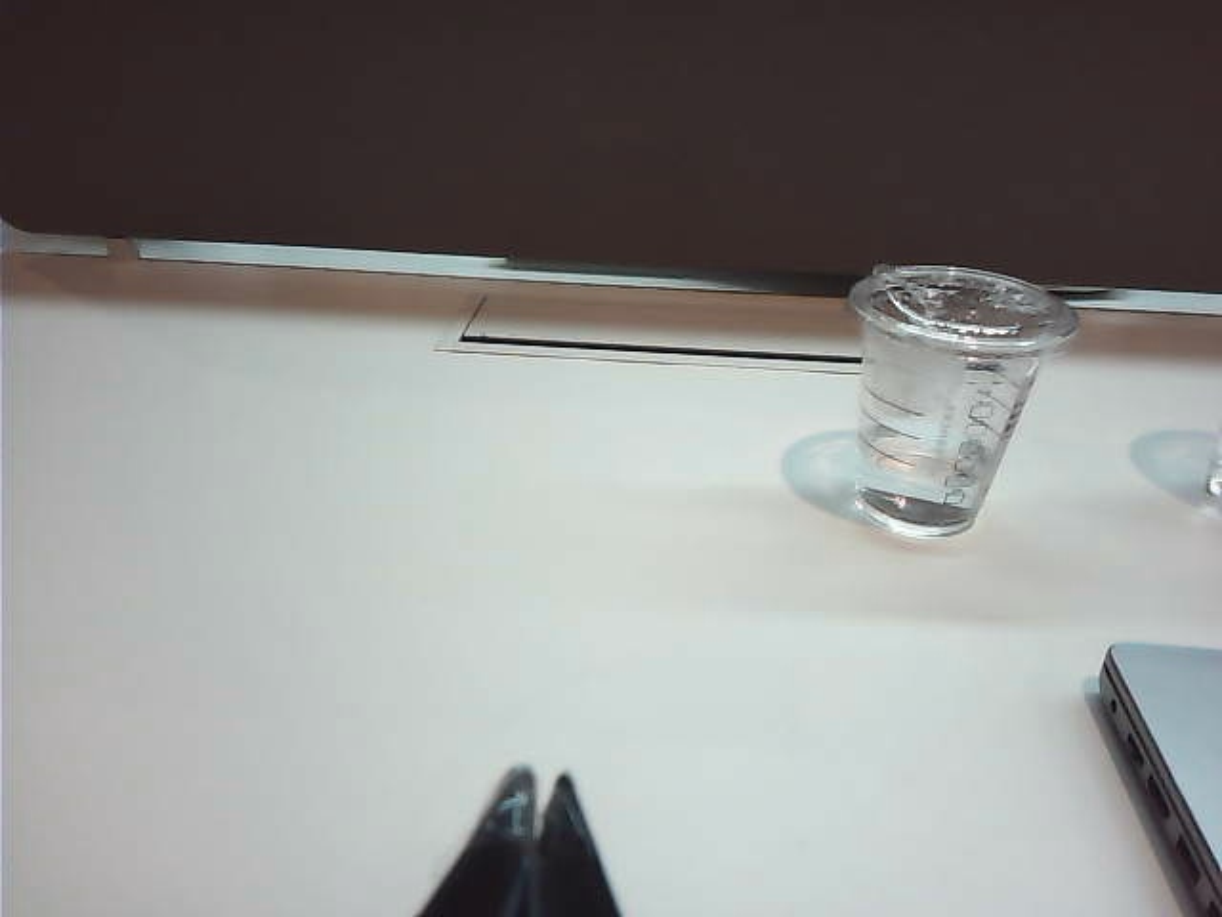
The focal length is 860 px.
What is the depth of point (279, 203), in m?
0.76
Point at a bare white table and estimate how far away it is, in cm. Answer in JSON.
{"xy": [289, 572], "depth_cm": 39.8}
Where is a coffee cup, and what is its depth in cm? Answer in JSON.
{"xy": [948, 400], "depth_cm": 38.6}
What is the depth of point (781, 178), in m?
0.70
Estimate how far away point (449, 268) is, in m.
0.77
